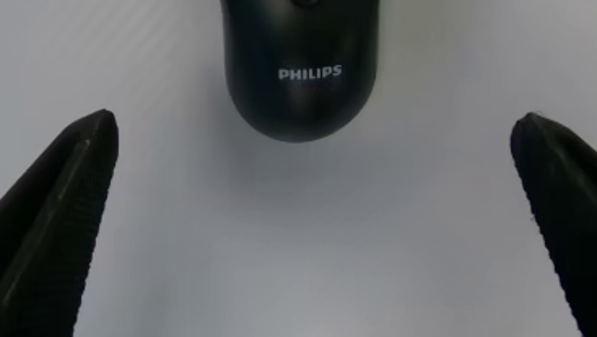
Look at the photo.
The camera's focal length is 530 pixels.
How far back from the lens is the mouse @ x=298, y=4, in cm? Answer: around 15.9 centimeters
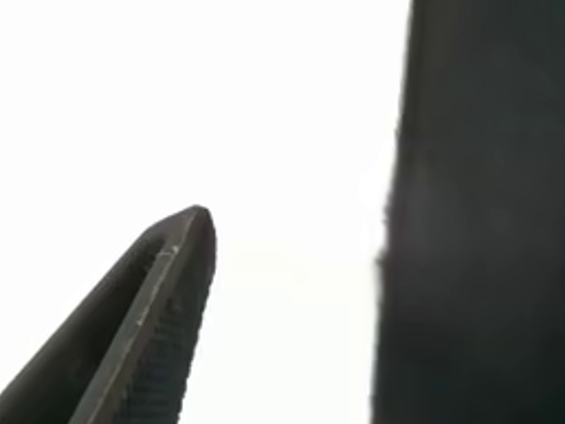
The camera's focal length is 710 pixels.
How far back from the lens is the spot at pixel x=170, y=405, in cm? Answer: around 10.8 centimeters
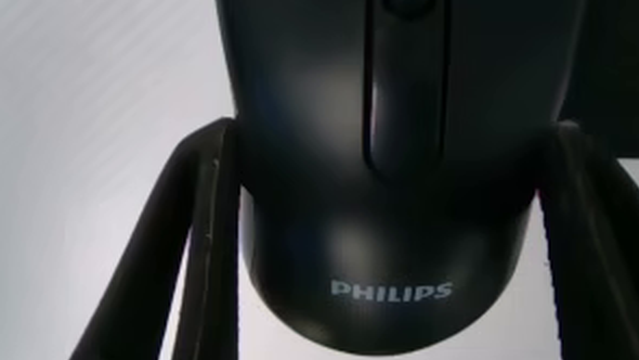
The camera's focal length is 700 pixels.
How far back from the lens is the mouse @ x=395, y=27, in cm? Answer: around 9.9 centimeters
